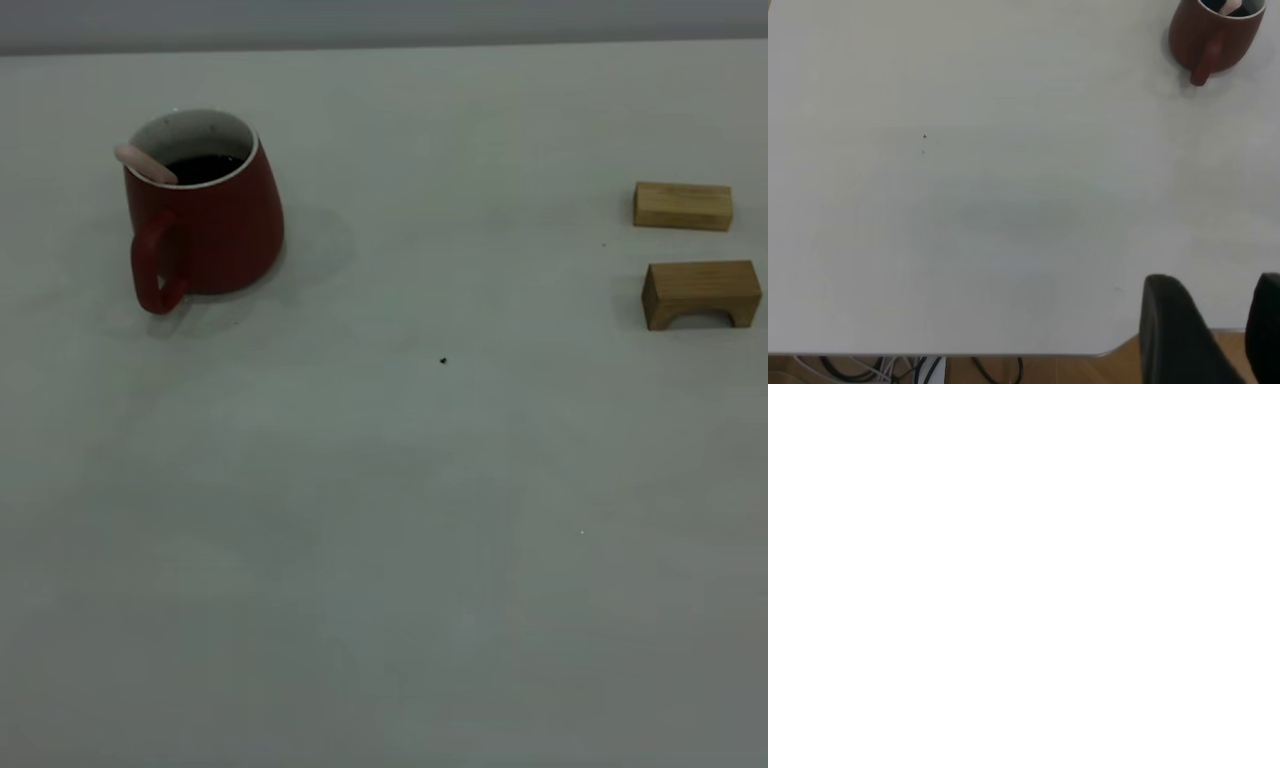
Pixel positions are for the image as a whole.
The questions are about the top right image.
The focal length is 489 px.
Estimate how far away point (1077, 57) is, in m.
0.585
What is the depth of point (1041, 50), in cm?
58.9
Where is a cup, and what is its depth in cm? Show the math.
Position in the image: (1214, 36)
Endpoints: (1168, 43), (1251, 43)
Span in the image = 1251 - 1168 = 83 px
Real span ≈ 9.1 cm
Distance from the camera = focal length × real span / span in the image = 489 × 9.1 / 83 = 53.6 cm
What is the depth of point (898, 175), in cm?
51.2
